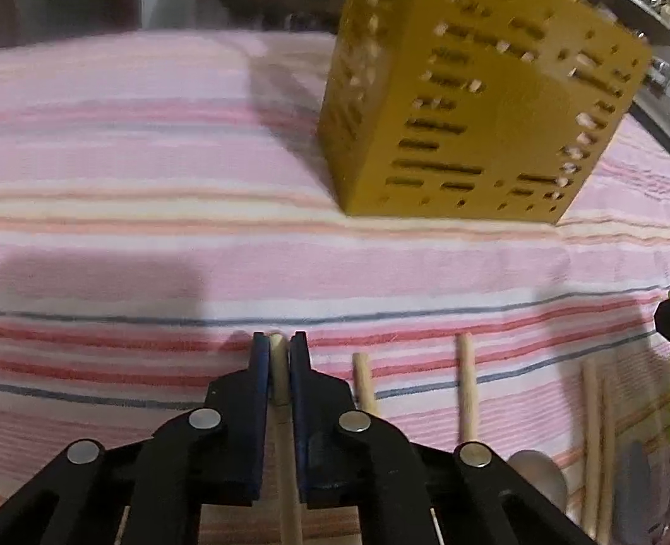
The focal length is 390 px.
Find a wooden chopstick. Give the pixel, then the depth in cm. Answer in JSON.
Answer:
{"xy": [288, 510], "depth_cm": 10.0}

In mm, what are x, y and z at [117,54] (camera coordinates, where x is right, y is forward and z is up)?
(-158, 224, 163)

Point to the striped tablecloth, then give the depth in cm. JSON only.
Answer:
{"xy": [26, 225], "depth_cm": 13.0}

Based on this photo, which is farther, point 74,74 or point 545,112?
point 74,74

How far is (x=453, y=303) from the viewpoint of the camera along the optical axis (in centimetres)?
16.1

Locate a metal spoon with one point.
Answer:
(540,479)

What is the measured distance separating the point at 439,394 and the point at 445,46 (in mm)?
125

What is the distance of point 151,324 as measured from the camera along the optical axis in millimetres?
125

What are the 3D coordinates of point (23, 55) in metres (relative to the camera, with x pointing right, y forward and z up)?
(-0.252, 0.208, 0.179)

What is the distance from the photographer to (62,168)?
0.501ft

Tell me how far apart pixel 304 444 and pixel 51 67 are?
302mm

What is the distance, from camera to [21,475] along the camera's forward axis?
0.08 m

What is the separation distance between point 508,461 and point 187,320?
0.428ft

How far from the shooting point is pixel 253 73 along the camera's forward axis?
0.23 meters

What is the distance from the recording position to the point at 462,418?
0.13 metres

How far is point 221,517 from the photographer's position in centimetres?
9.7

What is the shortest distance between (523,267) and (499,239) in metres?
0.02

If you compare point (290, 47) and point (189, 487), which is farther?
point (290, 47)

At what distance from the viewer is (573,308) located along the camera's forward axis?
0.17 meters

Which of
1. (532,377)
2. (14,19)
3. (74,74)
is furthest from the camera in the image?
(14,19)
